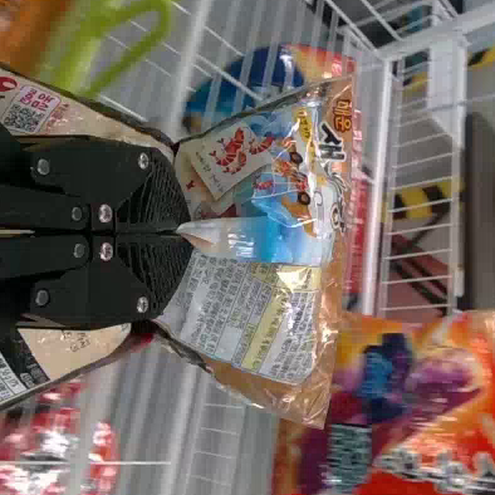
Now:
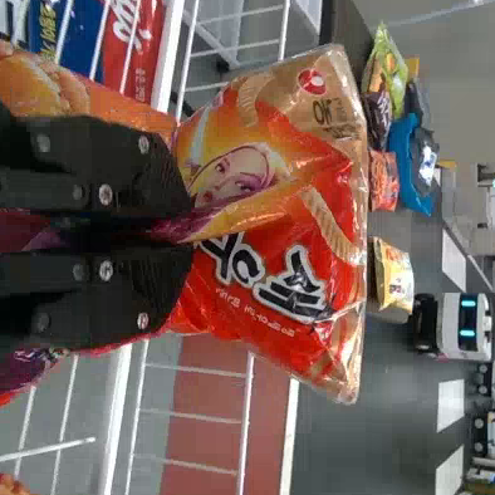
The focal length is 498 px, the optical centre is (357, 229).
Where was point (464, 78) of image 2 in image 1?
out of view
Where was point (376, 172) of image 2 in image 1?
out of view
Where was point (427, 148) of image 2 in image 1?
out of view
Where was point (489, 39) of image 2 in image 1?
out of view
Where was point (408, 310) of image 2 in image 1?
out of view
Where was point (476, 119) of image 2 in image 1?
out of view
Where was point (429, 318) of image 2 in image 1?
out of view
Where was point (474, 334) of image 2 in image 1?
out of view
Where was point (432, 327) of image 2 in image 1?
out of view
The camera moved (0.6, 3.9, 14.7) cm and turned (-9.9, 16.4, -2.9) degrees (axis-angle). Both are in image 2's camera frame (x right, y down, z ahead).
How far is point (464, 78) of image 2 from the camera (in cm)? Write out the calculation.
Match in image 1: out of view, so can't triangulate
Depth by eye ≈ 162.1 cm
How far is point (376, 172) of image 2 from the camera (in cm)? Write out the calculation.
Match in image 1: out of view, so can't triangulate
Depth by eye ≈ 128.0 cm
